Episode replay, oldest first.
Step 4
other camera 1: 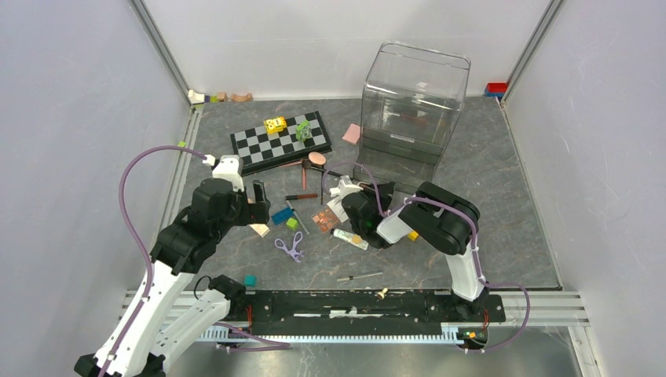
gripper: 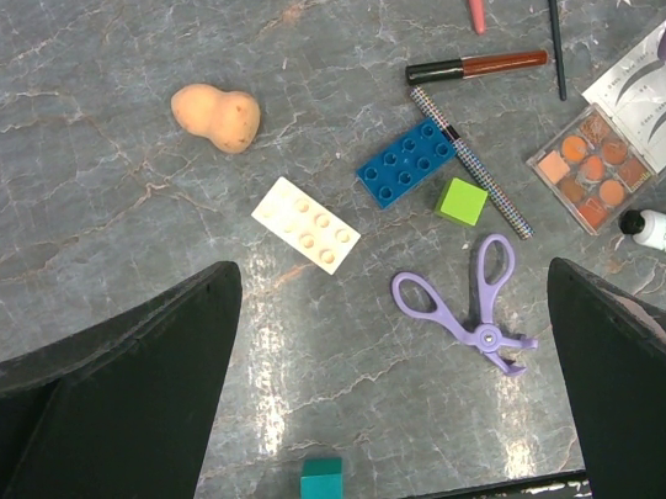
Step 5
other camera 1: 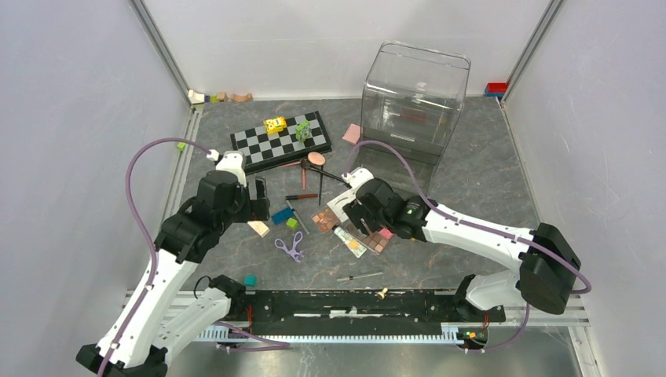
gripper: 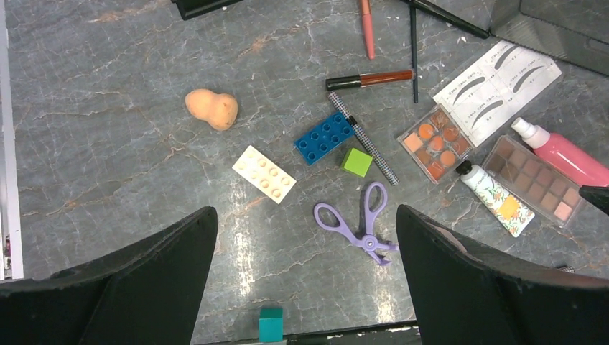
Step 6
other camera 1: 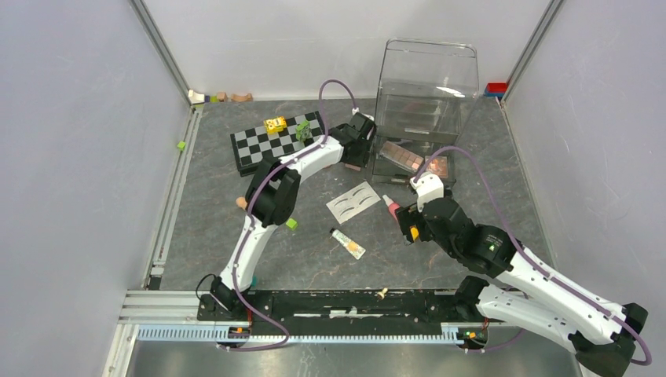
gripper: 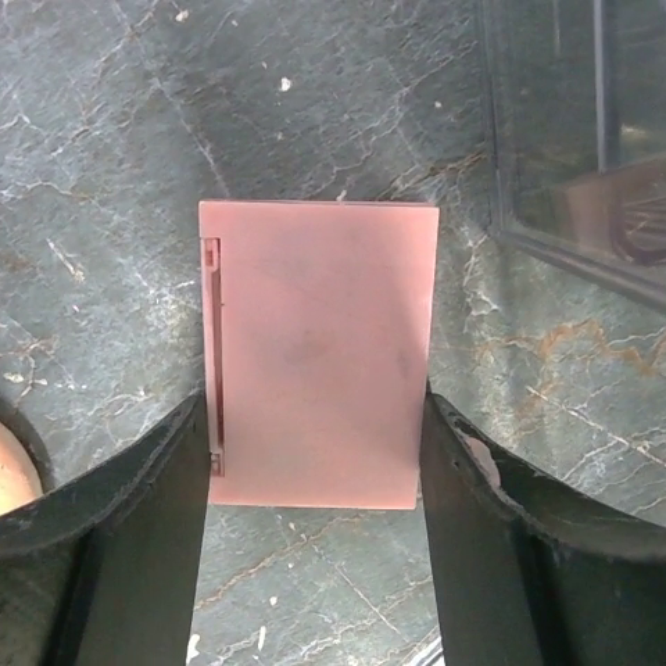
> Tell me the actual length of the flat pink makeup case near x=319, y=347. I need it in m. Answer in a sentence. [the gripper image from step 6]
It measures roughly 0.073 metres.
